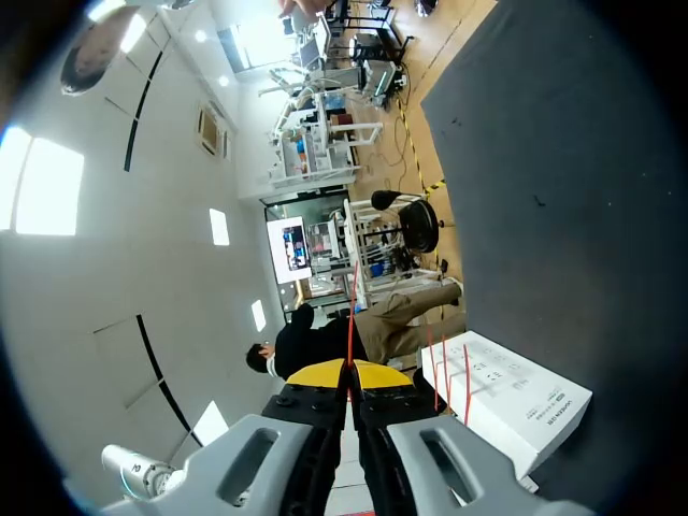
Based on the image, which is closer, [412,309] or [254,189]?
[412,309]

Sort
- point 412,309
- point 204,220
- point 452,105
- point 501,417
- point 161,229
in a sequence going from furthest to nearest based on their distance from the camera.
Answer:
1. point 204,220
2. point 161,229
3. point 412,309
4. point 452,105
5. point 501,417

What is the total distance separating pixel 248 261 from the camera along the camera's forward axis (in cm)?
443.5

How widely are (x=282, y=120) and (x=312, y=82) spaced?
1.831ft

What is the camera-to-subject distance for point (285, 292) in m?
5.986

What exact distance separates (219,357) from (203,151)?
305.7 cm

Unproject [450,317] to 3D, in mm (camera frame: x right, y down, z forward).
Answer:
(726, 391, 1481)

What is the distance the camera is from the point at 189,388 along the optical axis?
5.379 ft

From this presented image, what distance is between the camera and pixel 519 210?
0.220m

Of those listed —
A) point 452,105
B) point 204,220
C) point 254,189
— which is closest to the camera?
point 452,105

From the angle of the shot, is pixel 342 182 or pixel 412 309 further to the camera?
pixel 342 182

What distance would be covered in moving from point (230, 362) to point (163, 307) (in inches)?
59.85

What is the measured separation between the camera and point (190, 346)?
192.8cm

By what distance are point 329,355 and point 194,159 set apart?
10.160 ft

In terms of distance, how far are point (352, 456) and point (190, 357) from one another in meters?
2.279

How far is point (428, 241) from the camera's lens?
1.220m

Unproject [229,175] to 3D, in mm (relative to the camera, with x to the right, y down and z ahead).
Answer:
(-2332, -1695, 3722)

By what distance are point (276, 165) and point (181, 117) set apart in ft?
7.784

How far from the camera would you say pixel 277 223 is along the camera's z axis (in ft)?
6.743

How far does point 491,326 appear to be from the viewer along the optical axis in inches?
12.14

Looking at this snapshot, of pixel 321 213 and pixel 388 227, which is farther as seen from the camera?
pixel 321 213

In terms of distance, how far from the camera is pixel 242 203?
441.0 cm

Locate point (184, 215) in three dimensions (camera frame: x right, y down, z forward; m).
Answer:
(-2.038, -0.587, 2.207)
